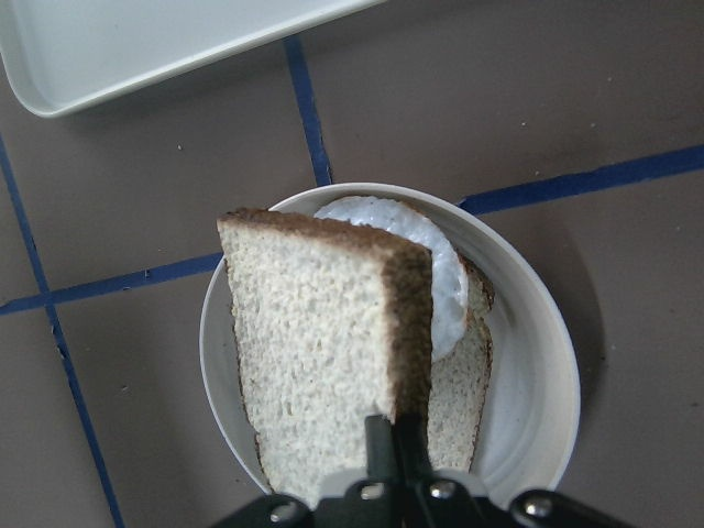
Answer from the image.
the point at (166,325) distance to camera: 33 cm
the point at (671,459) distance to camera: 24 cm
the point at (329,127) distance to camera: 27 cm
the point at (167,275) distance to camera: 33 cm
